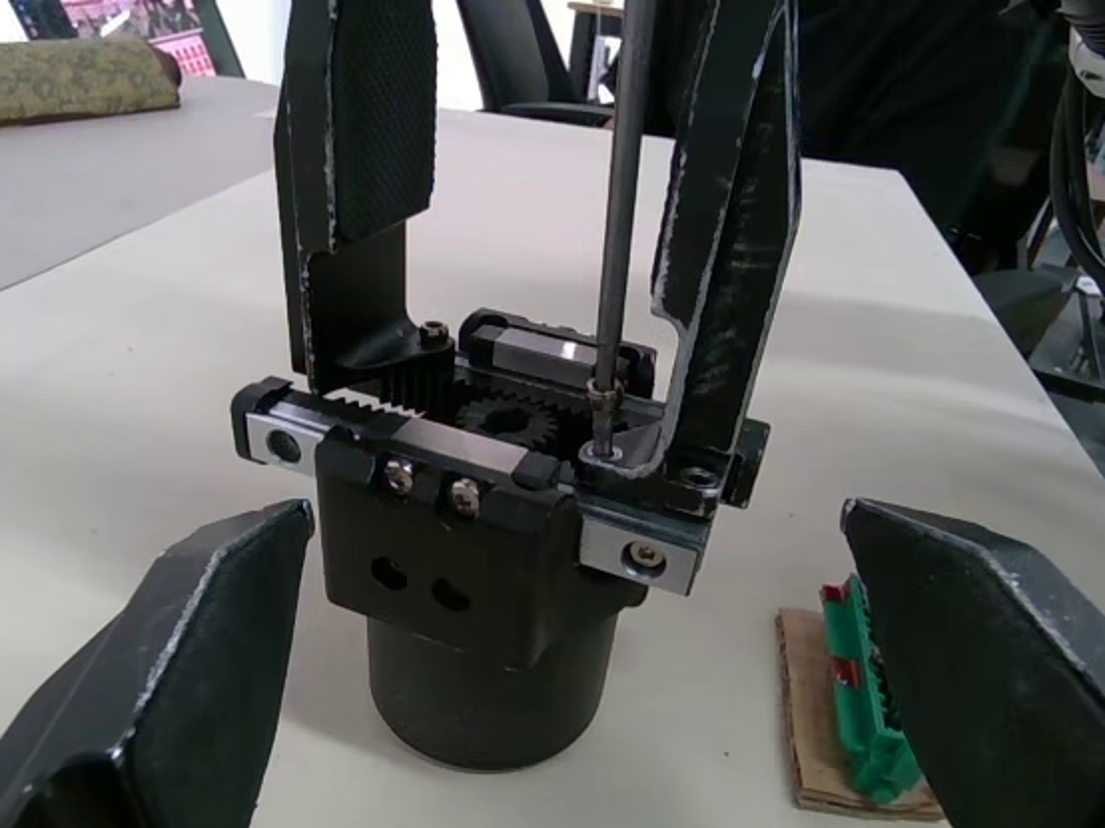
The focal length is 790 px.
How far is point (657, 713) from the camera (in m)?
0.156
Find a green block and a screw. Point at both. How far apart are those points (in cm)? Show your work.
Green block: pixel (884, 769), depth ~ 14.0 cm
Screw: pixel (395, 469), depth ~ 10.7 cm
Offset in the image plane ~ 9.8 cm
Depth offset = 14.0 - 10.7 = 3.3 cm
Straight-line distance = sqrt(offset in the image plane**2 + depth offset**2) = sqrt(9.8**2 + 3.3**2) = 10.3 cm
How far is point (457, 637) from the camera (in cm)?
11.4
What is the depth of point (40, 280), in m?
0.305
